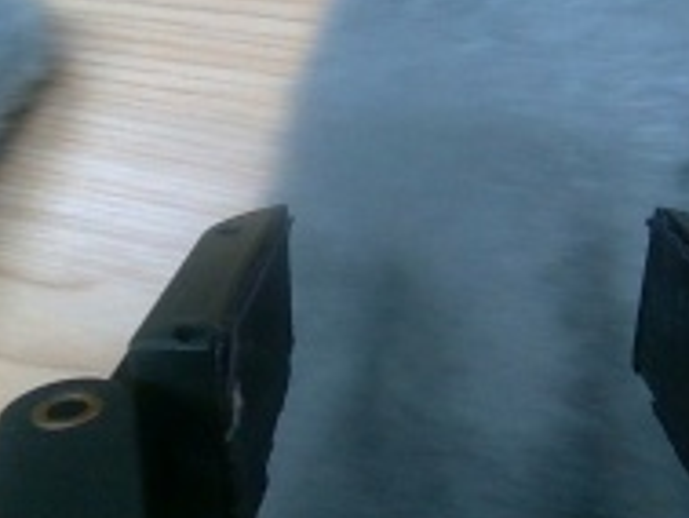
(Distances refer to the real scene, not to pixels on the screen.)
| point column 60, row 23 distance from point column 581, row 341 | 5.3 in |
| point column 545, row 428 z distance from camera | 5.3 in |
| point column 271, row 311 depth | 3.7 in |
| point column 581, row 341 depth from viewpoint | 5.4 in |
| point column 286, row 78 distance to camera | 6.8 in |
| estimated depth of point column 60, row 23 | 7.2 in |
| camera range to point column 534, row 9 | 6.8 in |
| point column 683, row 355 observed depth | 3.6 in |
